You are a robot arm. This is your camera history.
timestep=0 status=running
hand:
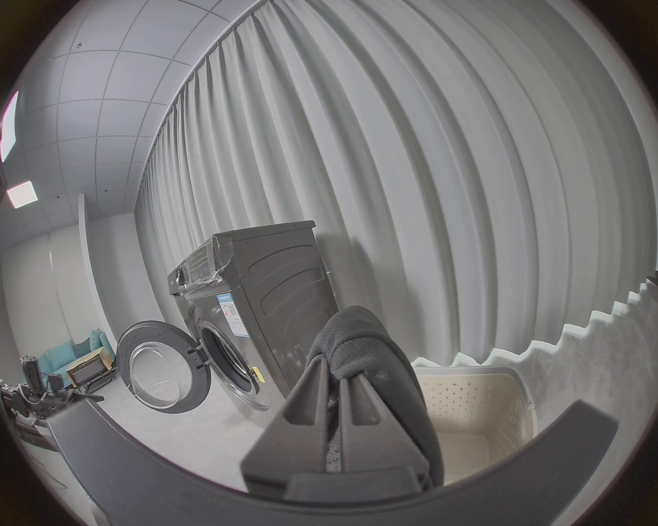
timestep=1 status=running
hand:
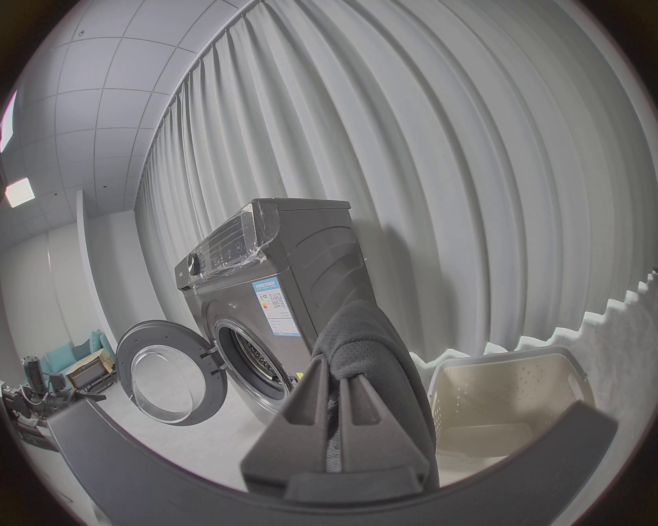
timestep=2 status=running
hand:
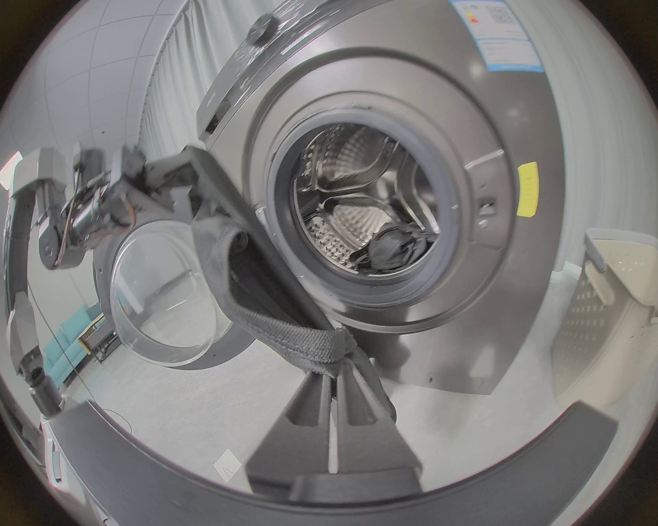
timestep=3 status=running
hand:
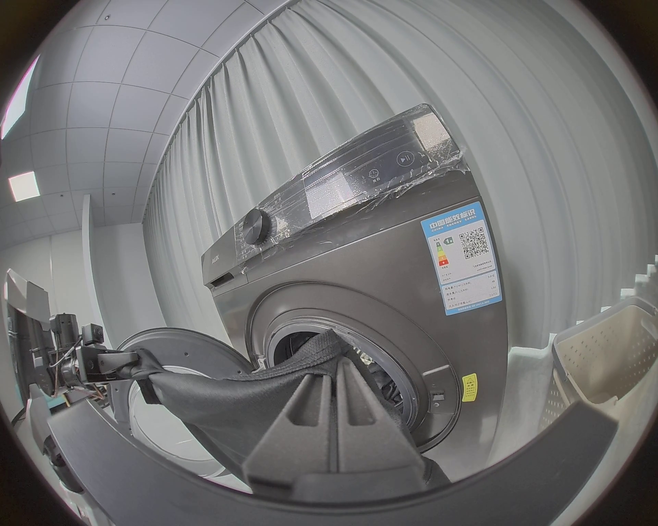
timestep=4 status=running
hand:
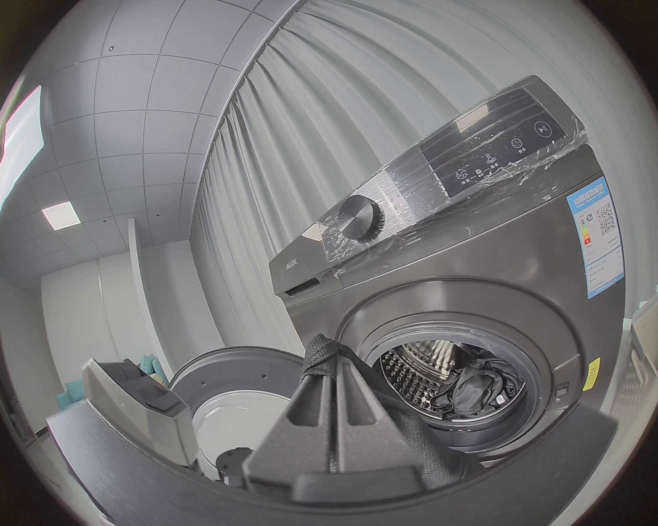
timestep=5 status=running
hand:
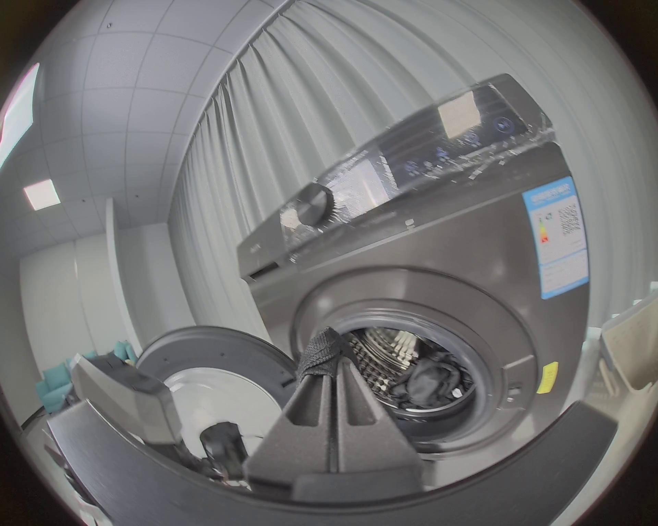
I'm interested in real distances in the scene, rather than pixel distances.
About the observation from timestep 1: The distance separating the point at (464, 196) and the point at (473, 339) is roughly 63.4 centimeters.
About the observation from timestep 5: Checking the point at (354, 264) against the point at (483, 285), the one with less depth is the point at (483, 285).
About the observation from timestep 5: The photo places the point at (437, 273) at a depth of 17.9 centimeters.
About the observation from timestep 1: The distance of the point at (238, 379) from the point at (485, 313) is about 105.4 centimeters.
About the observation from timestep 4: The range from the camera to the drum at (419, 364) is 49.6 centimeters.
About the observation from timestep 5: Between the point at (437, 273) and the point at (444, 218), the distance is 6.0 centimeters.
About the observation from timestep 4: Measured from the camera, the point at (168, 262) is 319.0 centimeters away.
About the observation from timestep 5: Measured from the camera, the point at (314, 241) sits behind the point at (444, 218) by 9.9 centimeters.
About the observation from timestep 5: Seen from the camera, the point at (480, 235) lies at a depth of 14.3 centimeters.
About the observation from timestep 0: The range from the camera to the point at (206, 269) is 36.2 centimeters.
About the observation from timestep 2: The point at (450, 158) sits 15.2 centimeters from the camera.
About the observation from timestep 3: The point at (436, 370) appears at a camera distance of 19.6 centimeters.
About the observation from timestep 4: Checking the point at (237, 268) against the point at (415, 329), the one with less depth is the point at (415, 329).
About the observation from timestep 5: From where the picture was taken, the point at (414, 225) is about 17.9 centimeters away.
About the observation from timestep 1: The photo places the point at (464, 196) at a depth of 52.3 centimeters.
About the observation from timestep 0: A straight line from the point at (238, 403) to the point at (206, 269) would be 72.4 centimeters long.
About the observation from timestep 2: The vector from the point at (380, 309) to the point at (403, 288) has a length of 6.7 centimeters.
